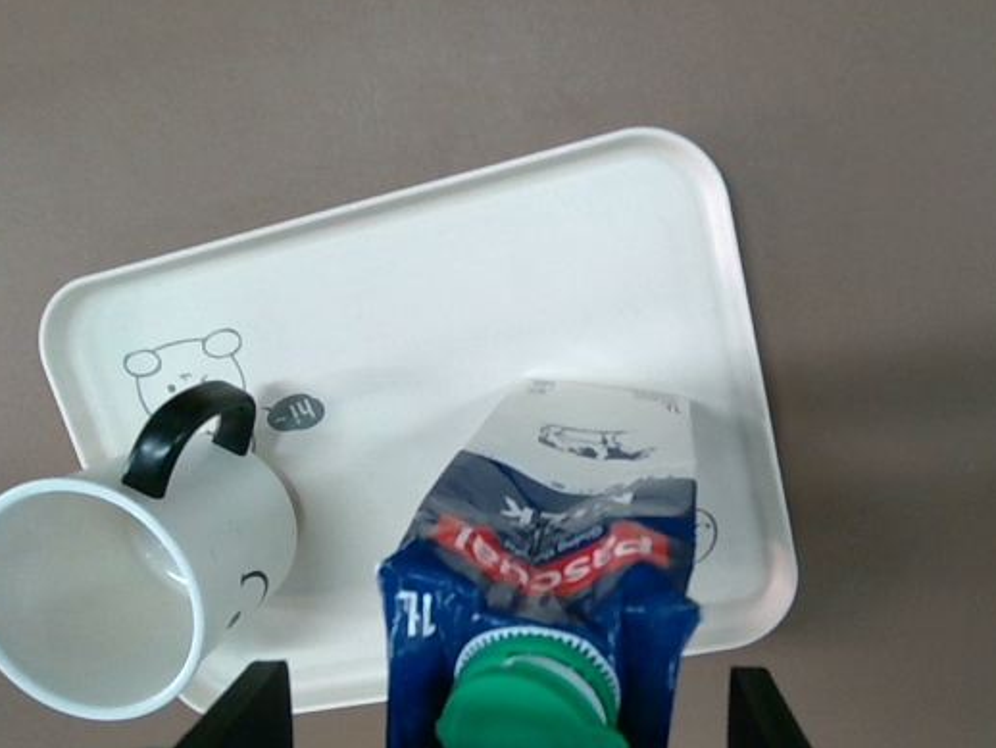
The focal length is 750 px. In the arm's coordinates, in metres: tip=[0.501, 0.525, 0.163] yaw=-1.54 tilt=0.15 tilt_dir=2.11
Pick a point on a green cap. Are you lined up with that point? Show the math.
Green cap: pixel (533, 729)
Spot straight below the gripper: (517, 685)
Error right in the image ≈ 0.009 m
Error up in the image ≈ 0.013 m (measured parallel to the ground, though from here the point appears below the landing spot)
Image right, in the arm's axes = (cos(yaw), sin(yaw)) = (cos(-1.54), sin(-1.54)) = (0.031, -1.000)
Image up, in the arm's axes = (-sin(yaw), cos(yaw)) = (1.000, 0.031)
Move = error right · image right + error up · image up = 0.009 · (0.031, -1.000) + 0.013 · (1.000, 0.031) = (0.013, -0.009) m
Goal = tip + move = (0.501, 0.525) + (0.013, -0.009) = (0.514, 0.516) m
Distance to move = √(0.013² + (-0.009)²) = 0.016 m
Lined up (within 0.02 m)? 0.016 < 0.02, so yes
